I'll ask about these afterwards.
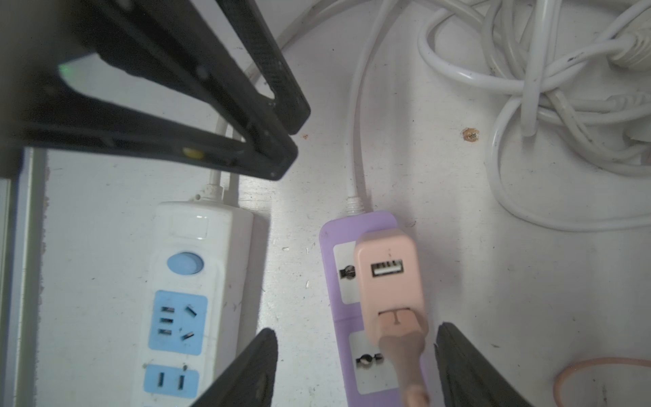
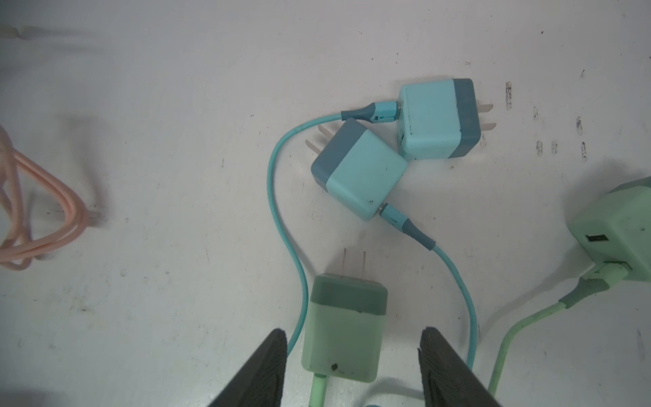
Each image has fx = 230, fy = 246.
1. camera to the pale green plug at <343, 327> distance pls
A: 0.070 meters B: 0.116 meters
B: 0.116 meters
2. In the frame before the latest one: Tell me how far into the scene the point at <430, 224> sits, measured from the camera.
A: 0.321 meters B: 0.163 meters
B: 0.163 meters
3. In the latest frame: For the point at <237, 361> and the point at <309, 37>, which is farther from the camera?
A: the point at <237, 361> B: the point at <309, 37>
B: the point at <309, 37>
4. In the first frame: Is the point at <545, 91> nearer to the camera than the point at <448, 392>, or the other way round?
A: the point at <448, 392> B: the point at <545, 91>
A: the point at <448, 392>
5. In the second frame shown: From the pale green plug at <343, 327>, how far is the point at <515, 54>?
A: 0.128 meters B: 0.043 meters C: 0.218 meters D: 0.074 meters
C: 0.218 meters
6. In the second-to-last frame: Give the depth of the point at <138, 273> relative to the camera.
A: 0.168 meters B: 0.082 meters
A: 0.168 meters
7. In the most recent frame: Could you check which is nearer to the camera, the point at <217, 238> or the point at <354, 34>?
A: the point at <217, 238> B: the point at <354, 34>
A: the point at <217, 238>
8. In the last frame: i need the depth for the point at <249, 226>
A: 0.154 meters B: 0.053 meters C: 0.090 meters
A: 0.154 meters
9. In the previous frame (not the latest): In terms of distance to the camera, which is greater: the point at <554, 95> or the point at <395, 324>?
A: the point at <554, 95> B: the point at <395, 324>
A: the point at <554, 95>
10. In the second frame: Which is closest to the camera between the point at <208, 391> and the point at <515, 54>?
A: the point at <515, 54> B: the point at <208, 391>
B: the point at <208, 391>
